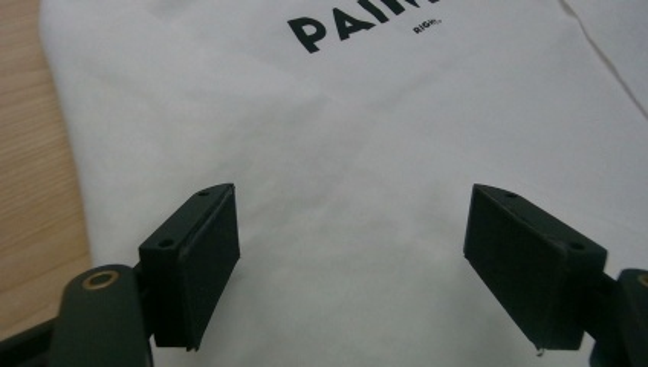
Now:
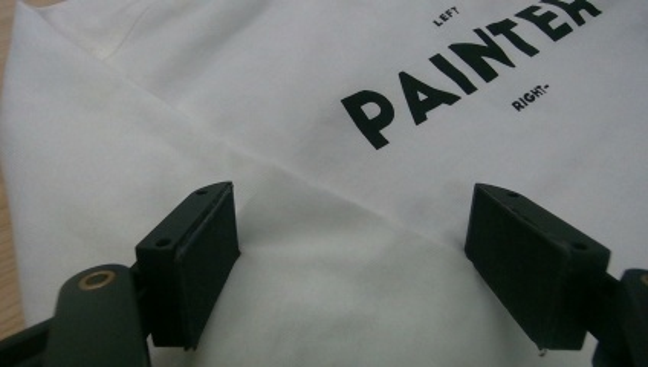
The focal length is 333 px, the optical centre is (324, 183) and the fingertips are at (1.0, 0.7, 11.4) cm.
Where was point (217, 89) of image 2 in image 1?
[199, 16]
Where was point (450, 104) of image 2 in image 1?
[367, 29]
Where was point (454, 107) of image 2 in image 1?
[370, 31]
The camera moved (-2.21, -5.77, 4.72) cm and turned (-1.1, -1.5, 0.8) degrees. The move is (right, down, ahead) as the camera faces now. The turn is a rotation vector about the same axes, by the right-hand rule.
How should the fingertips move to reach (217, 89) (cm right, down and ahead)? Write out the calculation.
Match in image 1: (199, 16)
Lens distortion: small
Without the rotation = (199, 16) rotated by (1.1, 1.5, -0.8) degrees = (205, 11)
Shift in y = 11 - 89 = -78 px
Pixels from centre = 11 - 183 = -172 px
Depth = (focal length * move down - pixels from centre * move ahead) / shift = (333 * (-5.77) - (-172) * 4.72) / (-78) = (-1921.41 - (-811.84)) / (-78) = -1109.57 / (-78) = 14.2 cm
Right of the camera = (x - centre x) * depth / focal length = (217 - 324) * 14.2 / 333 = -4.6 cm
Down from the camera = (y - centre y) * depth / focal length = (89 - 183) * 14.2 / 333 = -4.0 cm
Offset = (right, down, depth) - fingertips = (-4.6, -4.0, 14.2) - (1.0, 0.7, 11.4) = (-5.6, -4.7, 2.8) cm
Between the fingers? no
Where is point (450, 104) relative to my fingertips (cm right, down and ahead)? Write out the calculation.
Match in image 1: (367, 29)
Lens distortion: small
Without the rotation = (367, 29) rotated by (1.1, 1.5, -0.8) degrees = (374, 20)
Shift in y = 20 - 104 = -84 px
Pixels from centre = 20 - 183 = -163 px
Depth = (focal length * move down - pixels from centre * move ahead) / shift = (333 * (-5.77) - (-163) * 4.72) / (-84) = (-1921.41 - (-769.36)) / (-84) = -1152.05 / (-84) = 13.7 cm
Right of the camera = (x - centre x) * depth / focal length = (450 - 324) * 13.7 / 333 = 5.2 cm
Down from the camera = (y - centre y) * depth / focal length = (104 - 183) * 13.7 / 333 = -3.3 cm
Offset = (right, down, depth) - fingertips = (5.2, -3.3, 13.7) - (1.0, 0.7, 11.4) = (4.2, -4.0, 2.3) cm
Between the fingers? no
